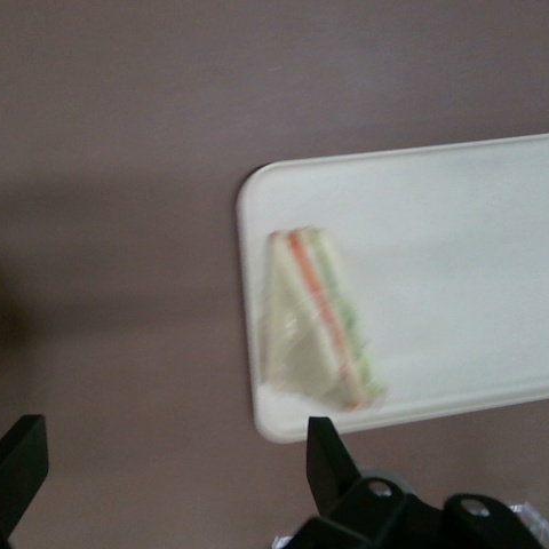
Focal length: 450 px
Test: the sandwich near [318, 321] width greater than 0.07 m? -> Yes
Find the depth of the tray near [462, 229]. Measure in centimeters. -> 39.8 cm
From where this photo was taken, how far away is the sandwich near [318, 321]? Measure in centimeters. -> 39.4 cm
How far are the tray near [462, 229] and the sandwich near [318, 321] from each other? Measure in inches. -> 6.1 in
